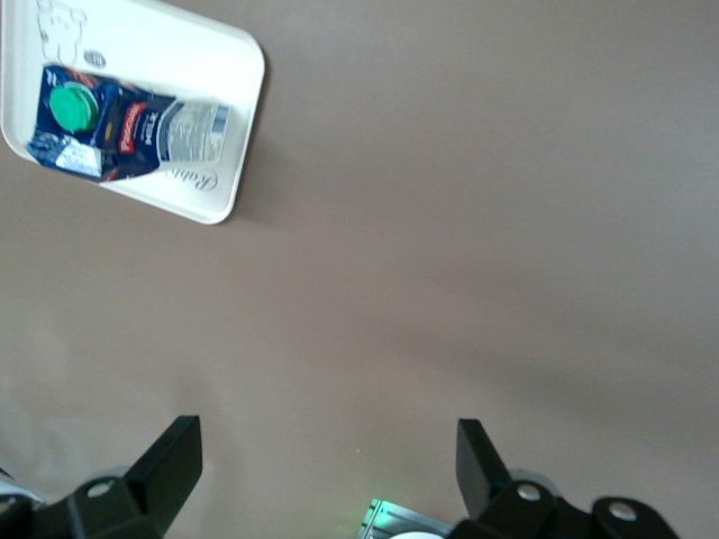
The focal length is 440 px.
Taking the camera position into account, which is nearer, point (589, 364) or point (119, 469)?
point (589, 364)

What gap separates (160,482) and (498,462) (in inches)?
3.67

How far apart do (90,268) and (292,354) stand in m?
0.301

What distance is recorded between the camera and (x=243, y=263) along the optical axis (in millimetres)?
557

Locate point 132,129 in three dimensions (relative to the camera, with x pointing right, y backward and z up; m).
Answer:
(-0.192, -0.360, 0.118)

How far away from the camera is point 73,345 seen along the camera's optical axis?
635mm

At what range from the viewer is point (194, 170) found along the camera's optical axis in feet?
1.713

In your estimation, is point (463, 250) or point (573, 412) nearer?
point (463, 250)

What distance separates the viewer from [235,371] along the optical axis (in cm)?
60.9

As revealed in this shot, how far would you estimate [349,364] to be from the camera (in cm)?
58.0

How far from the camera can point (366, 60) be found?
464 mm

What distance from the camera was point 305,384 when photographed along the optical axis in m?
0.600

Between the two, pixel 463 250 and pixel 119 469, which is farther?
pixel 119 469

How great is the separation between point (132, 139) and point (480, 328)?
0.424m

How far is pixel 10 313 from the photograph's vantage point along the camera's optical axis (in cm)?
63.4

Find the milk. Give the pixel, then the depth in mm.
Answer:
(117, 125), 341 mm

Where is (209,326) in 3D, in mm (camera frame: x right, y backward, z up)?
(-209, -593, -75)

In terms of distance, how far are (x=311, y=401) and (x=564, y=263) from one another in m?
0.375
